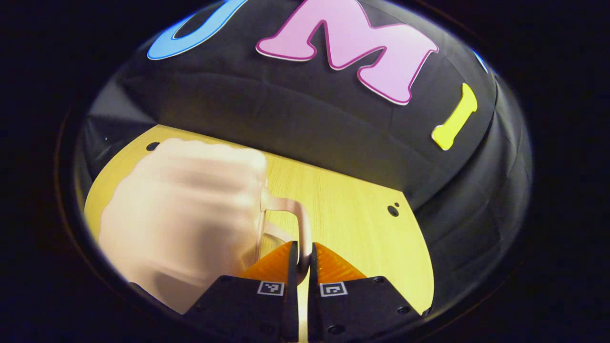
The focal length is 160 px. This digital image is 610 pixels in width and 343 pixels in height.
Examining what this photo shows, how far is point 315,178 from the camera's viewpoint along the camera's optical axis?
0.487 meters

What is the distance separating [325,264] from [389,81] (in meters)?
0.384

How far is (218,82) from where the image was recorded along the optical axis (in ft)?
0.820

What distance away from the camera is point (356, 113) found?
0.333 metres

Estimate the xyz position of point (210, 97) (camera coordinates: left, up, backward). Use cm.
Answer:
(25.0, 22.4, -28.7)

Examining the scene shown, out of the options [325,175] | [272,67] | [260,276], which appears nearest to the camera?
[260,276]

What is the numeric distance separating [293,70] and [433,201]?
894mm

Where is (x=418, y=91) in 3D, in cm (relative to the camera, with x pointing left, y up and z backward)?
(-27.5, 23.6, -25.1)

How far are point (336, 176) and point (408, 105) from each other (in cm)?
35.0

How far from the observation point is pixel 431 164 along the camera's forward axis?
0.453 meters

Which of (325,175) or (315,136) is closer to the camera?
(315,136)

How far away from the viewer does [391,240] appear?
1.225 ft

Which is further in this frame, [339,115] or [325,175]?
[325,175]

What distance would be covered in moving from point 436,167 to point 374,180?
290mm

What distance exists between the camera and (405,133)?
1.192 ft

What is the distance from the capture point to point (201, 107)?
0.313 meters

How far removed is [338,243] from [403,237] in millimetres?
252

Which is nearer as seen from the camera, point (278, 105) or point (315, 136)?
point (278, 105)

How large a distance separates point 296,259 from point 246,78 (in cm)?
37.0

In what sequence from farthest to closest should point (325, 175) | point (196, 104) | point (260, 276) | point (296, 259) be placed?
1. point (325, 175)
2. point (196, 104)
3. point (296, 259)
4. point (260, 276)

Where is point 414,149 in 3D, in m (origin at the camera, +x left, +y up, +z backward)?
(-0.347, 0.092, -0.410)

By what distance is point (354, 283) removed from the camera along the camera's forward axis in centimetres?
6.2

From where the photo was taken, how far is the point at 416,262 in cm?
31.6
